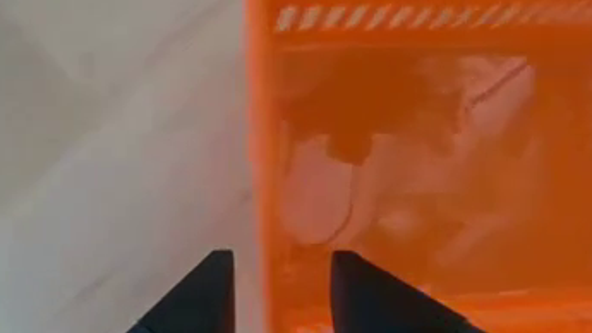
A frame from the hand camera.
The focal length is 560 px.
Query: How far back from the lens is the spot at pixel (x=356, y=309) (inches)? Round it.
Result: 4in
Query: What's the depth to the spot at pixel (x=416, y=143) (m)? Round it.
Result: 0.18m
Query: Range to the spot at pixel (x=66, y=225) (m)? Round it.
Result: 0.16m
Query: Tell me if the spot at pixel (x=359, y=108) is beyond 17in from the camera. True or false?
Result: false
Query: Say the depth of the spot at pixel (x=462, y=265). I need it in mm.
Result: 182mm
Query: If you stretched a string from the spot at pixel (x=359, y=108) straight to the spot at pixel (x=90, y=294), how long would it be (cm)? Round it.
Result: 10cm
